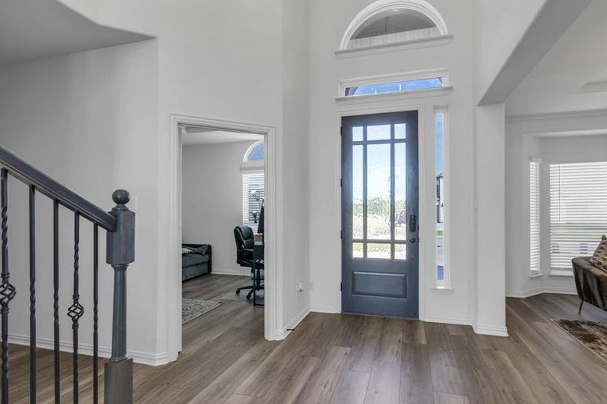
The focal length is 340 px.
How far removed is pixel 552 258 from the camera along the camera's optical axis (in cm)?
489

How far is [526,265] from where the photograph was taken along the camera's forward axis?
471cm

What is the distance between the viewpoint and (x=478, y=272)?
3.34 m

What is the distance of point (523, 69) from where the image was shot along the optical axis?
2.40 meters

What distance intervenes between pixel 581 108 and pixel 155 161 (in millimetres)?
5056

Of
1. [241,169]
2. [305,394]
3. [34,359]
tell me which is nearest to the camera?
[34,359]

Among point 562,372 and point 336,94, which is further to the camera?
point 336,94

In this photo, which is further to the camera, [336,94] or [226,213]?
[226,213]

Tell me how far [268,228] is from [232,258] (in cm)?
368

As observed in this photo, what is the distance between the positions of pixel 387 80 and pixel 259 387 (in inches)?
133

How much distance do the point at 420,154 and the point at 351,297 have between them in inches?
72.4

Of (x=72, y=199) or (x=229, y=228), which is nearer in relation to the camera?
(x=72, y=199)

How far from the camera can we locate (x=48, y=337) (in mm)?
3138

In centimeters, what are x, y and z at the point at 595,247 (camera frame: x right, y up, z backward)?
(425, -66, -476)

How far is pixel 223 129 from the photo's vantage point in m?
3.22

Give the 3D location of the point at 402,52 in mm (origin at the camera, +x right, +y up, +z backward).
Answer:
(1128, 1694, -3831)

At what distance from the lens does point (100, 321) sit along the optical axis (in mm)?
2994

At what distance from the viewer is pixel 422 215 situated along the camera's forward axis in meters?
3.73

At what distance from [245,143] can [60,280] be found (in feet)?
13.9

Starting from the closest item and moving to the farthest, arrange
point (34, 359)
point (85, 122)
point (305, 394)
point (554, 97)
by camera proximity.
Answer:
point (34, 359) → point (305, 394) → point (85, 122) → point (554, 97)

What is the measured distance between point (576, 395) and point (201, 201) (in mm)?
6367

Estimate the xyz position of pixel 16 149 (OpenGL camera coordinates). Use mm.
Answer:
(-2650, 488, -3265)

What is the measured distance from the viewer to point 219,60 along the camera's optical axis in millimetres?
3115
